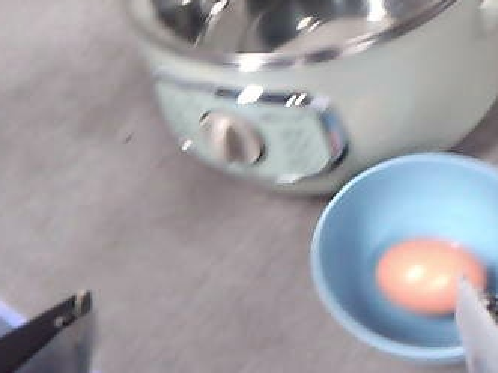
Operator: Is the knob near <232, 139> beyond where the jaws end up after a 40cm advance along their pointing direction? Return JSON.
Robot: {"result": false}
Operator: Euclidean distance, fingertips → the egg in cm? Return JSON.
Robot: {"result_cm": 24.5}
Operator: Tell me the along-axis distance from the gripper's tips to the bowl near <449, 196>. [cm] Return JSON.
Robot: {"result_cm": 24.9}
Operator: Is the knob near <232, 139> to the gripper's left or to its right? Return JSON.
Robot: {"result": "left"}
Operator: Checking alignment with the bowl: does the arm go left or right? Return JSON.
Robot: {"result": "right"}
